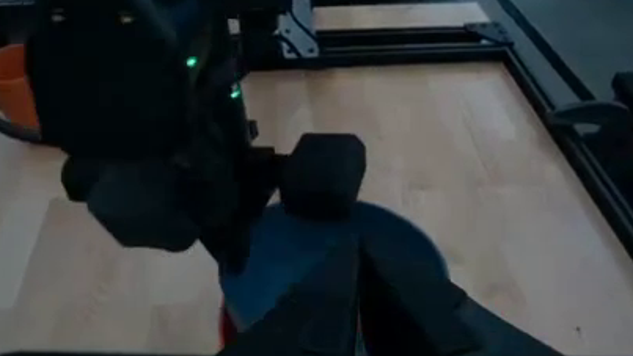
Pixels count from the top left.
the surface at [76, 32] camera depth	7.1 inches
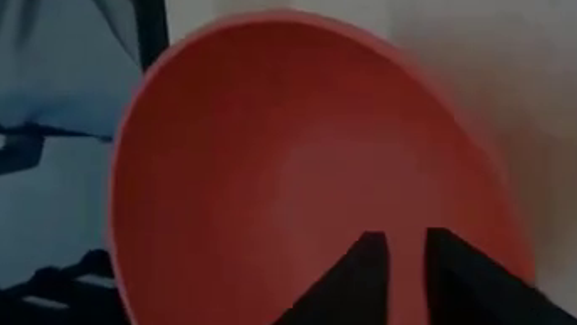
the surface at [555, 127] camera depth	6.9 inches
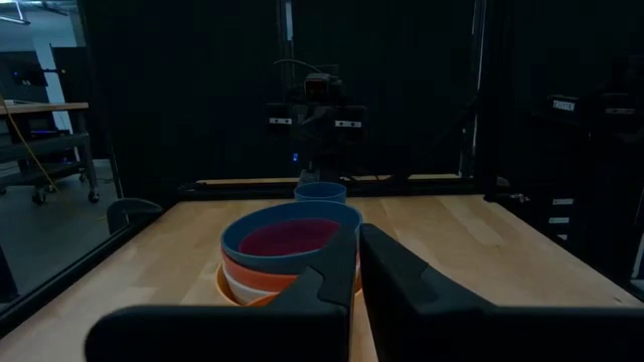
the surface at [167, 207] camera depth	28.8 inches
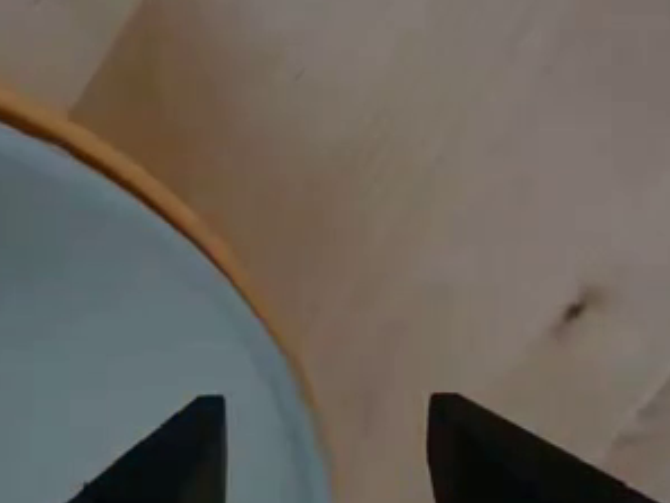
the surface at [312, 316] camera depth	7.4 inches
